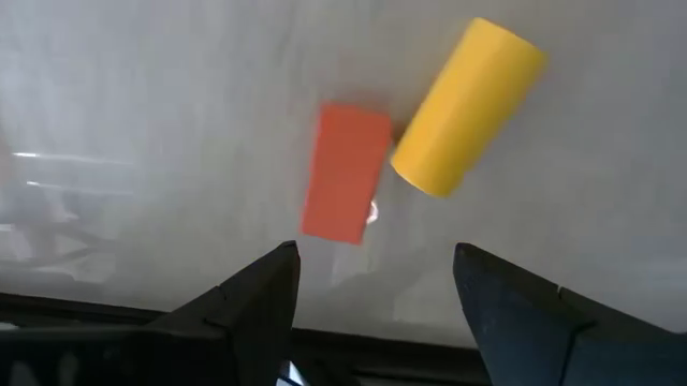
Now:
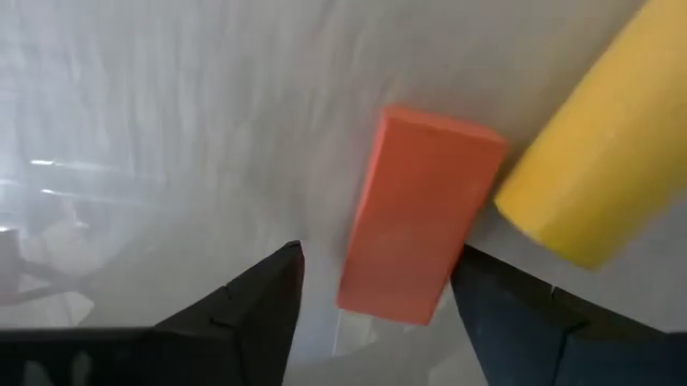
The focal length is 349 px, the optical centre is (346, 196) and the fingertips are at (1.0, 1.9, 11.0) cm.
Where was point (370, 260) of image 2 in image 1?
[320, 205]
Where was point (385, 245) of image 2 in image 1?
[328, 193]
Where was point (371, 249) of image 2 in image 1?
[320, 196]
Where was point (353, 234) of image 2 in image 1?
[308, 189]
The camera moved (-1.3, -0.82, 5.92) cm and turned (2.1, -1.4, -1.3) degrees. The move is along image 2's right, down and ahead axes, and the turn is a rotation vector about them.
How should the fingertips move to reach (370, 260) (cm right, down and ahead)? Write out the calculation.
In image 1: (320, 205)
Lens distortion: small
With the camera's turn undone = (320, 205) rotated by (-2.1, 1.4, 1.3) degrees = (328, 217)
Parallax in y = 217 - 260 = -43 px
Pixels from centre = 217 - 196 = 21 px
Depth = (focal length · move down - pixels from centre · move ahead) / parallax = (349 · (-0.82) - 21 · 5.92) / (-43) = (-286.18 - 124.32) / (-43) = -410.5 / (-43) = 9.5 cm
Right of the camera = (x - centre x) · depth / focal length = (370 - 346) · 9.5 / 349 = 0.7 cm
Down from the camera = (y - centre y) · depth / focal length = (260 - 196) · 9.5 / 349 = 1.7 cm
Offset = (right, down, depth) - fingertips = (0.7, 1.7, 9.5) - (1.0, 1.9, 11.0) = (-0.3, -0.2, -1.5) cm
If I closed now, would that point be between the fingertips? yes
